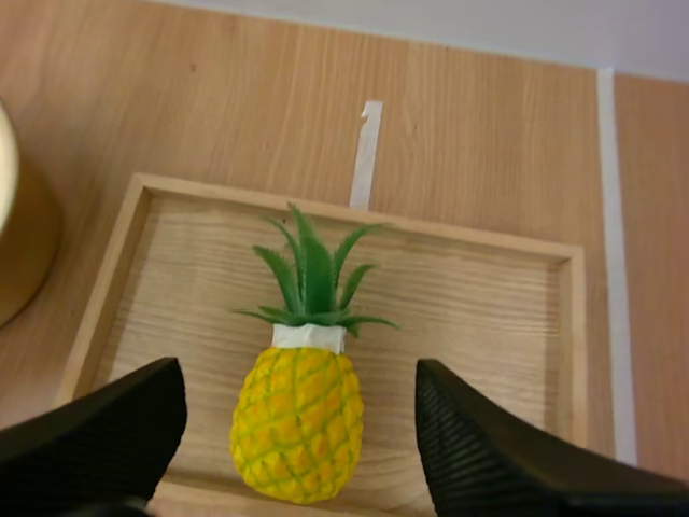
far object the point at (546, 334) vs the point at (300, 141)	point at (300, 141)
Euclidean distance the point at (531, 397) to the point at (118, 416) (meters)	0.208
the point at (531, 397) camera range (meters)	0.226
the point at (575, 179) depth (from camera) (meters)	0.274
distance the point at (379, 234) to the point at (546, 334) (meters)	0.111
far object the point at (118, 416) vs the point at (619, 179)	point at (619, 179)
